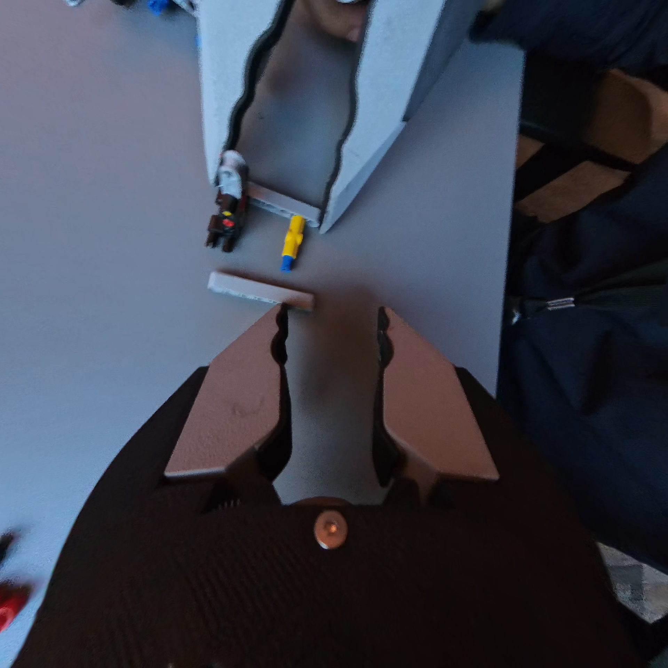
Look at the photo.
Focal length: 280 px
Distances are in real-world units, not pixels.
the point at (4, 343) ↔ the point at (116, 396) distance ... 48 mm.
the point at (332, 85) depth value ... 176 mm.
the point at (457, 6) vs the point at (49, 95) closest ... The point at (457, 6).
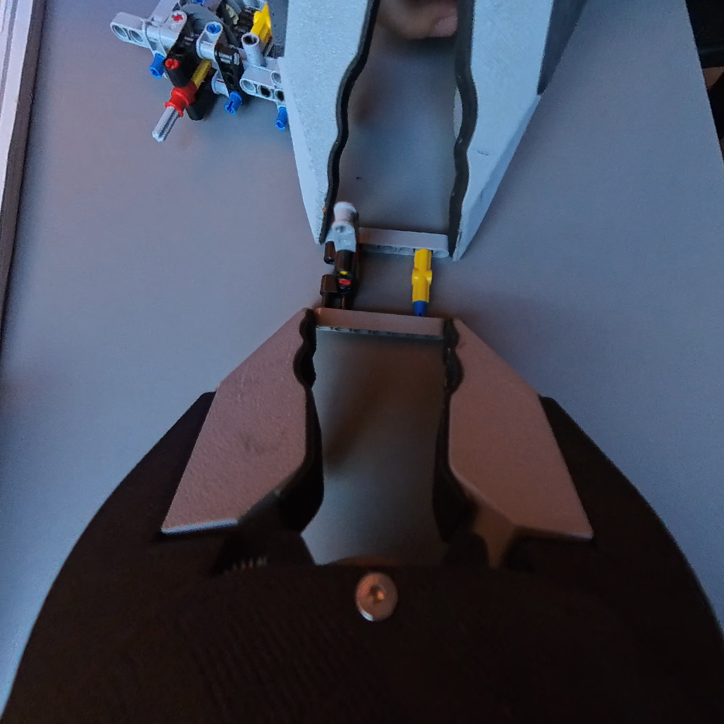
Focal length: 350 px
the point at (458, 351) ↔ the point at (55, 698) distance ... 101 mm.
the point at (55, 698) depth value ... 48 mm.
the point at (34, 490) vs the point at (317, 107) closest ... The point at (317, 107).
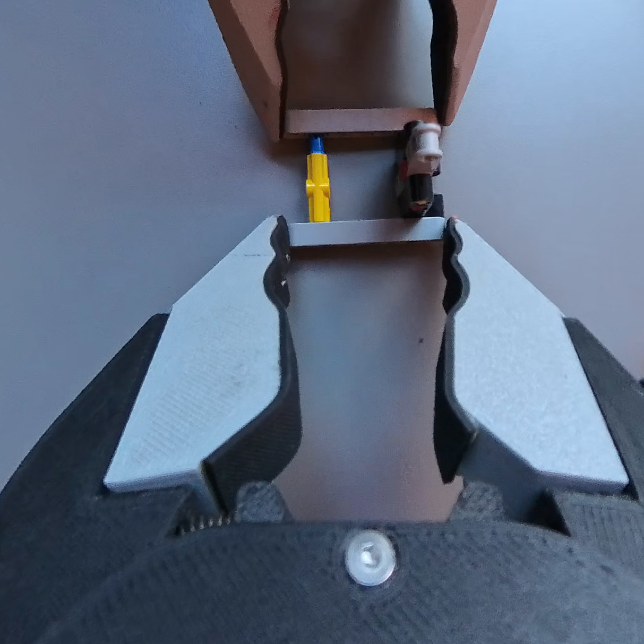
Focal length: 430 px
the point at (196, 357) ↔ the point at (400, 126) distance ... 106 mm.
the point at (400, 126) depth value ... 140 mm.
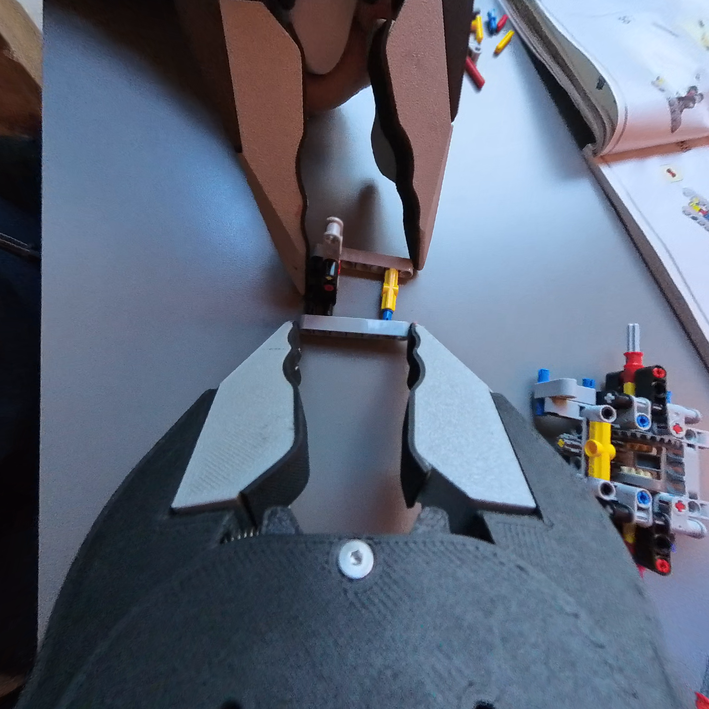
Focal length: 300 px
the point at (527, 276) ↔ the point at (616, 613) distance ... 167 mm.
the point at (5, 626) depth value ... 195 mm.
